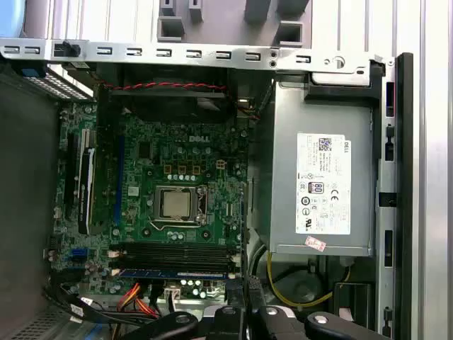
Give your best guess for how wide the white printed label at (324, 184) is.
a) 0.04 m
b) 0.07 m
a
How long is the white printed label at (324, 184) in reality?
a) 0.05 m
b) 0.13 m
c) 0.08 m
c
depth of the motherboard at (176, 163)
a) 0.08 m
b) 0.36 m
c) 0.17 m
b
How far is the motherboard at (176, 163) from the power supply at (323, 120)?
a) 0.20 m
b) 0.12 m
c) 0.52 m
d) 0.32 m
a
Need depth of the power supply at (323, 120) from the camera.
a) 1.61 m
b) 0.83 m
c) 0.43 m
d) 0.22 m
d
